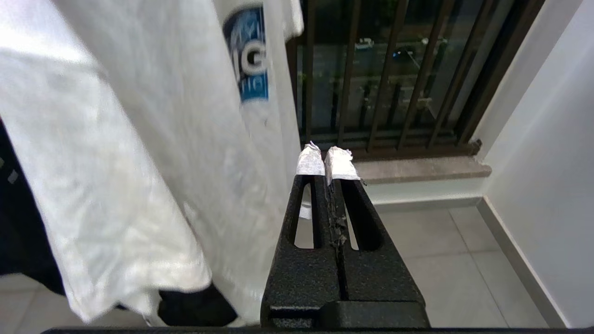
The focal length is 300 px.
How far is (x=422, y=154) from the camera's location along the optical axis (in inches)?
47.36

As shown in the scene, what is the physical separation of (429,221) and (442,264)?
0.643 ft

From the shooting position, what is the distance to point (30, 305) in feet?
3.645

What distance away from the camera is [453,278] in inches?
44.45

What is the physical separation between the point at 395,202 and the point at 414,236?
161 millimetres

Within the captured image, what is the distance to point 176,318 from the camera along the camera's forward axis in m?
0.815

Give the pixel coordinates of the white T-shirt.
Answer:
(139, 139)

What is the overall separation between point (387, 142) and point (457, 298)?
25.01 inches

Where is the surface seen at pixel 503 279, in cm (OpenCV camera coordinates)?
(78.5, 42.6, 112.3)

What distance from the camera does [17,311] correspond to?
43.18 inches

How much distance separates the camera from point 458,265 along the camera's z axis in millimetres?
1165

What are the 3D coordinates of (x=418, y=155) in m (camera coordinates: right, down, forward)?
(0.487, -0.050, 1.202)

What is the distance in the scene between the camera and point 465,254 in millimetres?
1194

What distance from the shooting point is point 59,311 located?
1.091 m
